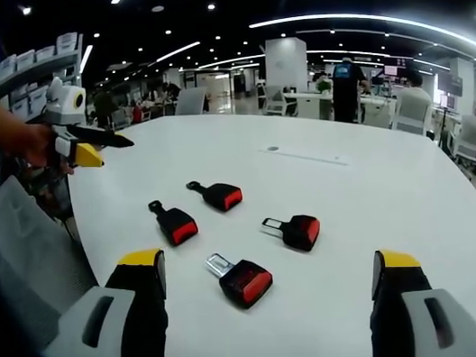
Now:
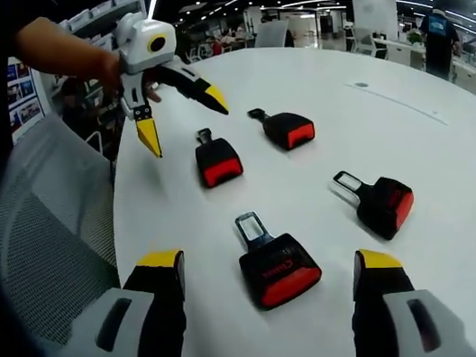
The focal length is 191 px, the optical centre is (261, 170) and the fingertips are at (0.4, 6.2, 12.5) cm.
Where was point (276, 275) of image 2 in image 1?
[246, 281]
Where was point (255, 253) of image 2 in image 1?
[227, 274]
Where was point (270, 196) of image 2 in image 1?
[222, 243]
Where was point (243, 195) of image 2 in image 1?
[203, 246]
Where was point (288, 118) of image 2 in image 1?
[221, 188]
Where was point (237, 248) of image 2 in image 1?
[212, 277]
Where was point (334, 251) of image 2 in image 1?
[275, 265]
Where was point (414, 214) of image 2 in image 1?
[323, 234]
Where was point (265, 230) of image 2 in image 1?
[228, 262]
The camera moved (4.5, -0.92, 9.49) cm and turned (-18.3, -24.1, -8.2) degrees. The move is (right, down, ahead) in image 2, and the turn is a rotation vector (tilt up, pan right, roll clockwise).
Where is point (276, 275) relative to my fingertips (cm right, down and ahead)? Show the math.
Match in image 1: (246, 281)
Lens distortion: too large to triangulate
Depth by eye ≈ 11.6 cm
Right of the camera ≈ 1.0 cm
Down from the camera ≈ 7.2 cm
Offset = (right, down, depth) − fingertips = (1.0, 7.2, 11.6) − (0.4, 6.2, 12.5) = (0.6, 1.0, -0.9) cm
Between the fingers? maybe
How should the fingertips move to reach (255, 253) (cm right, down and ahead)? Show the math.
Match in image 1: (227, 274)
Lens distortion: too large to triangulate
Depth by eye ≈ 13.3 cm
Right of the camera ≈ -0.4 cm
Down from the camera ≈ 6.2 cm
Offset = (right, down, depth) − fingertips = (-0.4, 6.2, 13.3) − (0.4, 6.2, 12.5) = (-0.8, 0.0, 0.8) cm
Between the fingers? maybe
